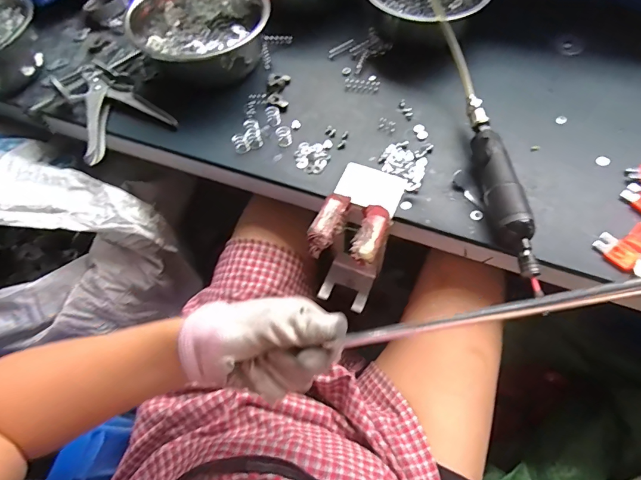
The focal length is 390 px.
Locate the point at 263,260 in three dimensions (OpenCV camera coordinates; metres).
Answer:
(-0.071, 0.027, 0.515)

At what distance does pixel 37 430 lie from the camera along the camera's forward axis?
0.34 m

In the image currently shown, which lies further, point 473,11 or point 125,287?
point 125,287

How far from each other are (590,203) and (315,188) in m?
0.33

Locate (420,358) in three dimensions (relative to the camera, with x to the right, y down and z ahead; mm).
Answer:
(118, 139, 452)

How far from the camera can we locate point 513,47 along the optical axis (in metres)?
0.56

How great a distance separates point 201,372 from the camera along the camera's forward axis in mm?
310

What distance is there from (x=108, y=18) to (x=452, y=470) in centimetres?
76.4

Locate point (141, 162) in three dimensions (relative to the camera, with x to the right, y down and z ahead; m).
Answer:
(-0.282, -0.123, 0.652)

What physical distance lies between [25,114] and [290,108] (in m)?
0.35

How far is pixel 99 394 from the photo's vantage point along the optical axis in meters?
0.34

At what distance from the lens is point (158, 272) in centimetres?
62.1

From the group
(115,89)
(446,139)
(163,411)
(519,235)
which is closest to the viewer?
(519,235)

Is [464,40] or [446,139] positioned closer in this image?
[446,139]

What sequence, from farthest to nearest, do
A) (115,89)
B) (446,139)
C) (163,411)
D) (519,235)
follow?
(115,89) → (446,139) → (163,411) → (519,235)

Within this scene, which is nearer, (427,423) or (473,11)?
(427,423)

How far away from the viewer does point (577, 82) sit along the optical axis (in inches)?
20.99

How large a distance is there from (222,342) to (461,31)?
540 millimetres

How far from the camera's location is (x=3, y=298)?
1.715 ft

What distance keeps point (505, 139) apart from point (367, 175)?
185 millimetres

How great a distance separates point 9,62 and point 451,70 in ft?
1.91

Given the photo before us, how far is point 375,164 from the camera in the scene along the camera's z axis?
0.48 meters

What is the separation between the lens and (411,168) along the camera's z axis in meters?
0.47
